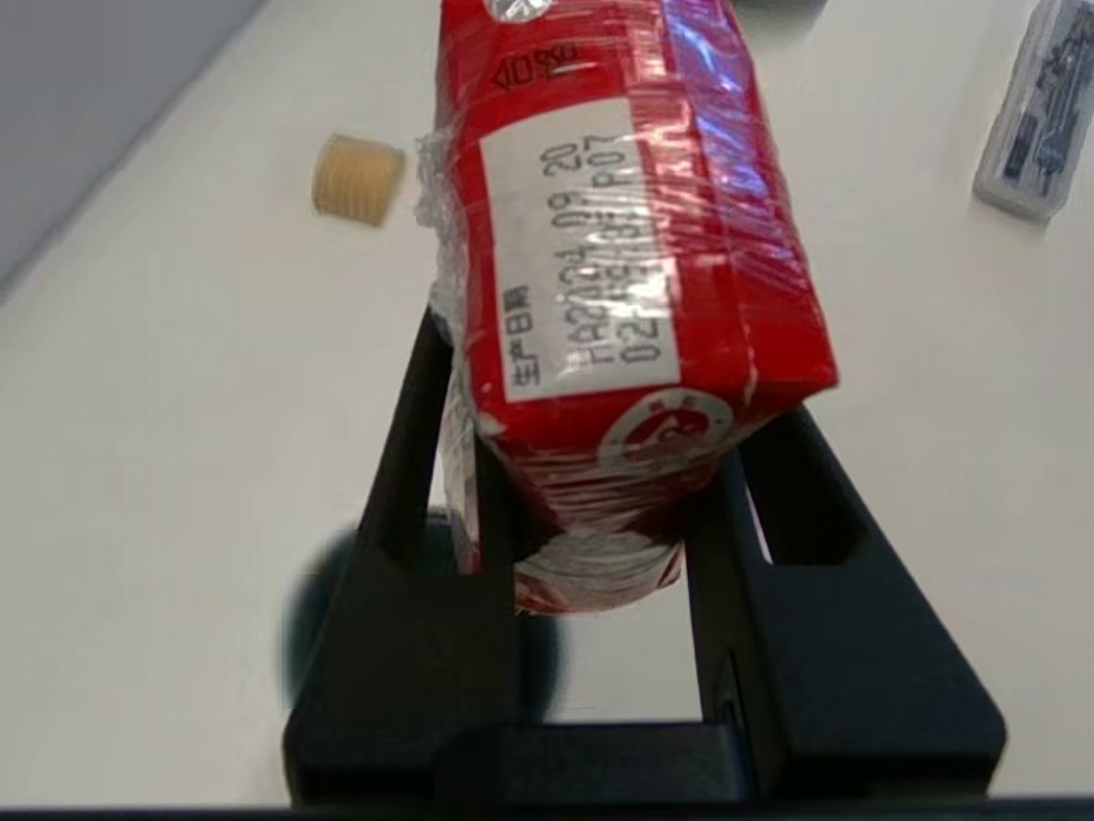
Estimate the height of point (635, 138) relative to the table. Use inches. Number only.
11.2

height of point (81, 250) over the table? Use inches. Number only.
0.0

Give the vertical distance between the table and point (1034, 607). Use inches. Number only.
0.0

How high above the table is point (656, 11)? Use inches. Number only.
11.1

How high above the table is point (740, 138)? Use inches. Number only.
11.1

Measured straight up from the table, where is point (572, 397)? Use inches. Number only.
11.1

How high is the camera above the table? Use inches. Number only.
13.7

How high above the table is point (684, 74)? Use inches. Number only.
11.1

